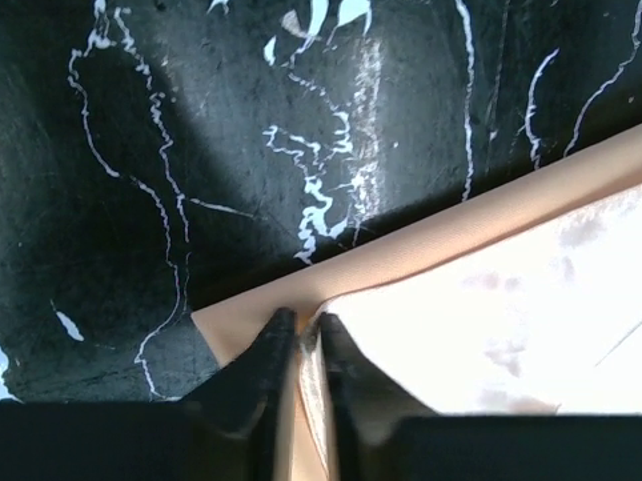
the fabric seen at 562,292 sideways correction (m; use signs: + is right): 0.096
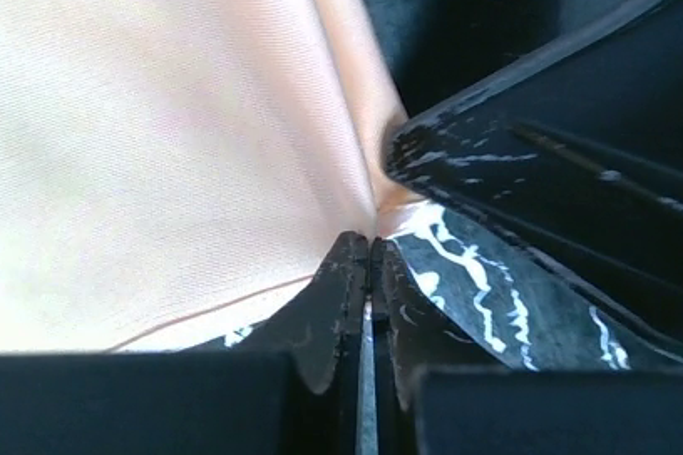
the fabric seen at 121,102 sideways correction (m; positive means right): -0.051
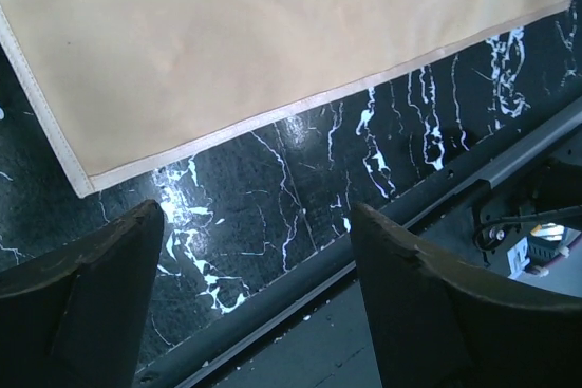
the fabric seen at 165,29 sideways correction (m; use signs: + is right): -0.055
